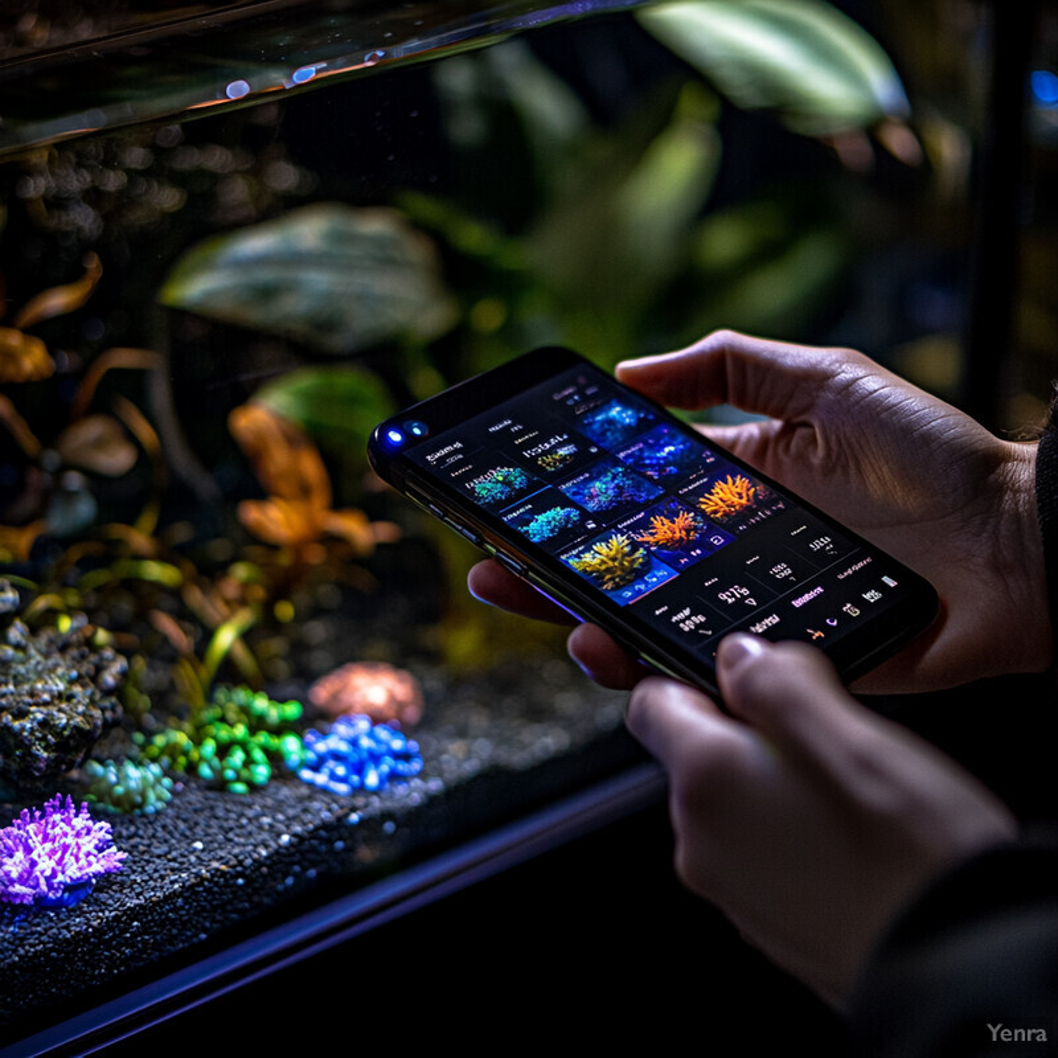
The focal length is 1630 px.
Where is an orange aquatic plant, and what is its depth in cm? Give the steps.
Pixel: (296, 489)
Opposite edges: (232, 410), (356, 556)
Size in the image = √((356 − 232)² + (556 − 410)²) = 192 px
Actual size ≈ 6.8 cm
Depth = focal length × actual size / size in the image = 1630 × 6.8 / 192 = 57.7 cm
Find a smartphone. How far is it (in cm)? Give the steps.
Pixel: (642, 519)
Opposite edges: (396, 415), (907, 638)
Size in the image = √((907 − 396)² + (638 − 415)²) = 558 px
Actual size ≈ 14.9 cm
Depth = focal length × actual size / size in the image = 1630 × 14.9 / 558 = 43.5 cm
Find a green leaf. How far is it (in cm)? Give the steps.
Pixel: (320, 279)
Opposite edges: (169, 274), (442, 284)
Size in the image = √((442 − 169)² + (284 − 274)²) = 273 px
Actual size ≈ 9.2 cm
Depth = focal length × actual size / size in the image = 1630 × 9.2 / 273 = 54.9 cm
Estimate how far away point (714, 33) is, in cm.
57.7
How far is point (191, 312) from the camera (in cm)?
51.3
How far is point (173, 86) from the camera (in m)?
0.419
